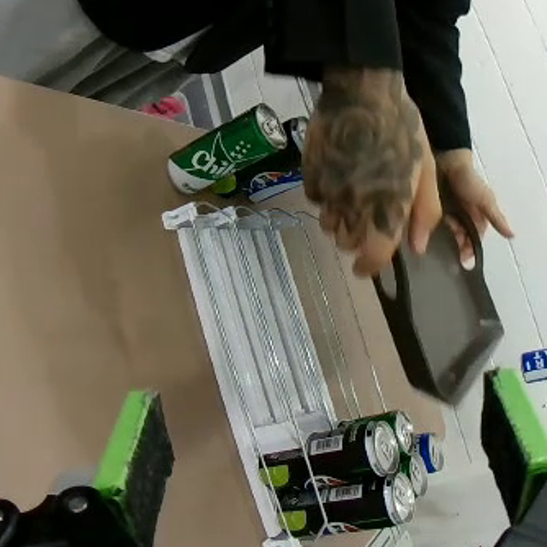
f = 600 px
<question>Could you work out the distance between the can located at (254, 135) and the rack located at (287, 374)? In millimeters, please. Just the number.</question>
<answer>293</answer>
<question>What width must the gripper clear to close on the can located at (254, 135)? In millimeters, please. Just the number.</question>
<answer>49</answer>
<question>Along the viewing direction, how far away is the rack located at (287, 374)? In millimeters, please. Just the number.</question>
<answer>691</answer>
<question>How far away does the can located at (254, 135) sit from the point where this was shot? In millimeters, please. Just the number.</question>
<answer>581</answer>
